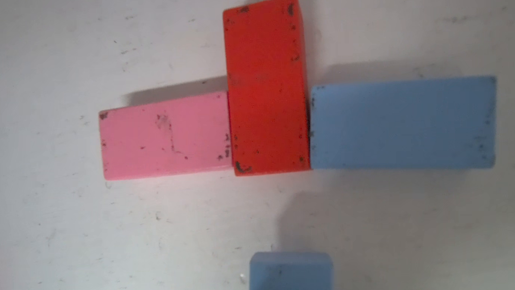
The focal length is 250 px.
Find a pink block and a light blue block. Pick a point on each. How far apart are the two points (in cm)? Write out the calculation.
Pink block: pixel (167, 138), depth ≈ 10.2 cm
Light blue block: pixel (421, 124), depth ≈ 8.5 cm
Gap in the image plane ≈ 9.4 cm
Depth gap = 10.2 − 8.5 = 1.7 cm
Total distance = √(gap in the image plane² + depth gap²) = √(9.4² + 1.7²) = 9.6 cm
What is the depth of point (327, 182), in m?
0.105
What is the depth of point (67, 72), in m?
0.127
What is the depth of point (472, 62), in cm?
9.4
